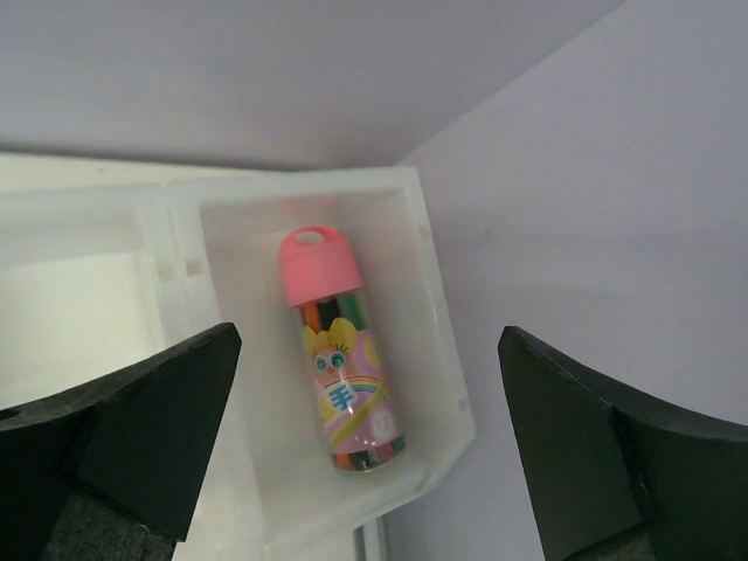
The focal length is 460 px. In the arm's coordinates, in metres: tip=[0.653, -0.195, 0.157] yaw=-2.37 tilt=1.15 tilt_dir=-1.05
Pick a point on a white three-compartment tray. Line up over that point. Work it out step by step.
White three-compartment tray: pixel (115, 271)
Spot straight below the gripper: (269, 351)
Offset right in the picture ≈ -0.078 m
Offset up in the picture ≈ 0.037 m
Picture right, in the arm's axes = (cos(yaw), sin(yaw)) = (cos(-2.37), sin(-2.37)) = (-0.717, -0.697)
Picture up, in the arm's axes = (-sin(yaw), cos(yaw)) = (0.697, -0.717)
Move = offset right × picture right + offset up × picture up = -0.078 × (-0.717, -0.697) + 0.037 × (0.697, -0.717) = (0.082, 0.028) m
Goal = tip + move = (0.653, -0.195) + (0.082, 0.028) = (0.735, -0.167) m
Distance to move = √(0.082² + 0.028²) = 0.087 m
Lined up before moving (within 0.02 m)? 0.087 ≥ 0.02, so no
